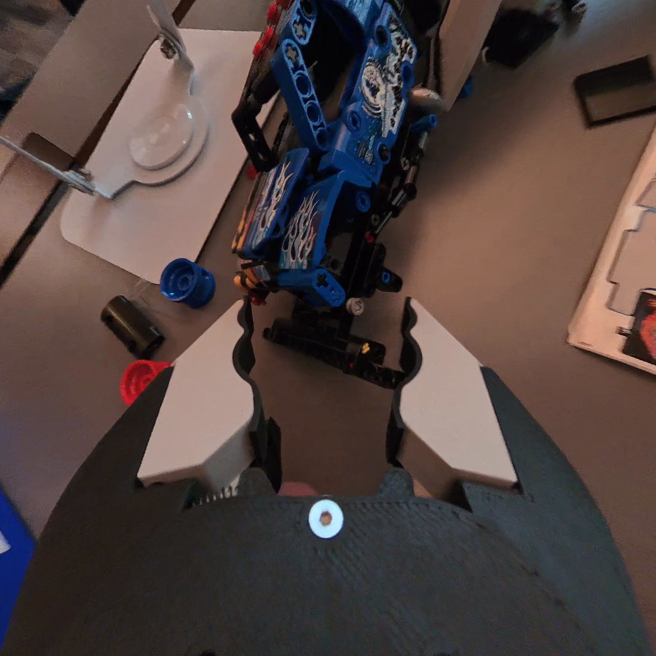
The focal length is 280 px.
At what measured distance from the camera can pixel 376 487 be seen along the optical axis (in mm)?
146

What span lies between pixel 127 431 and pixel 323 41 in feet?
0.488

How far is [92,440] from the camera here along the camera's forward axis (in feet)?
0.665

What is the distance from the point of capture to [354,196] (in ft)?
0.357

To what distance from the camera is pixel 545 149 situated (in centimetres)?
15.5

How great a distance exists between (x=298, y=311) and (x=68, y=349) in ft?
0.692

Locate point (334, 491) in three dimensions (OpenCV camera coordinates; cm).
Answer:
(0.3, 8.9, 15.1)

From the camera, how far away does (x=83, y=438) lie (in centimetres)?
20.5

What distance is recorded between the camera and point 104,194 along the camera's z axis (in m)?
0.233

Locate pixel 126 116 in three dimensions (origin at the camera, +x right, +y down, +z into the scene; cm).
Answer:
(-18.7, -19.6, 25.5)

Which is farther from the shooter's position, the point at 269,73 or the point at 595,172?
the point at 595,172

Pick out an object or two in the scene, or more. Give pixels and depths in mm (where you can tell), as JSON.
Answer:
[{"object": "blue hub", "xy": [186, 282], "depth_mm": 193}, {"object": "lego truck", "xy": [319, 170], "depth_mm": 102}, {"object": "white board", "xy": [149, 199], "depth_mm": 229}, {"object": "clear domed stand", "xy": [166, 138]}]

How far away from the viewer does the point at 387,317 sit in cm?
16.1

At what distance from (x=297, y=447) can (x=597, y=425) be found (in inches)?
5.81

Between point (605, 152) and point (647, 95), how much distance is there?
0.034 meters

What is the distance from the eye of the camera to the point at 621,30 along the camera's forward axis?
0.156 m

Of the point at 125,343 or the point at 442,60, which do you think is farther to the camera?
the point at 125,343
